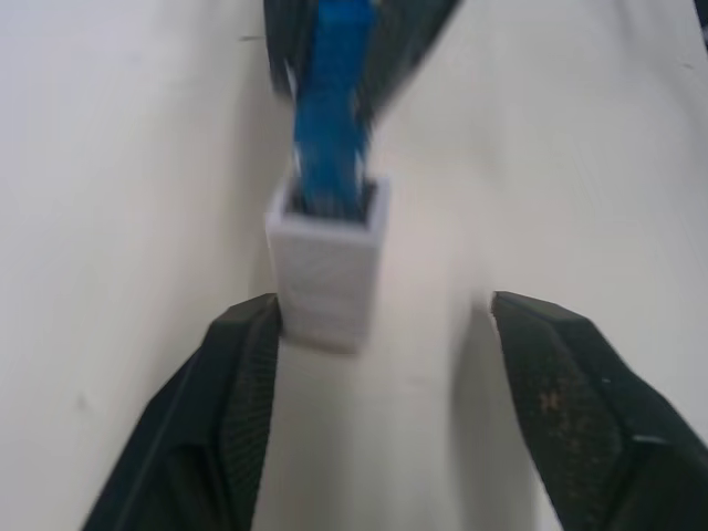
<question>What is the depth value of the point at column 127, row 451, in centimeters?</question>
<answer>About 6.1 cm.</answer>
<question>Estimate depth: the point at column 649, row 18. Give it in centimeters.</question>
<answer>About 16.8 cm.</answer>
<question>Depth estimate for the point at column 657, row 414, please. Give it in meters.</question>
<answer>About 0.060 m.</answer>
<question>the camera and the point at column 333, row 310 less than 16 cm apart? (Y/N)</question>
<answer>Y.</answer>
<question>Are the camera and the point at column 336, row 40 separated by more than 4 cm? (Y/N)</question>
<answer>Y.</answer>
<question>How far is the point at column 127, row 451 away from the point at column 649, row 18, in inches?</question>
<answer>About 8.6 in.</answer>
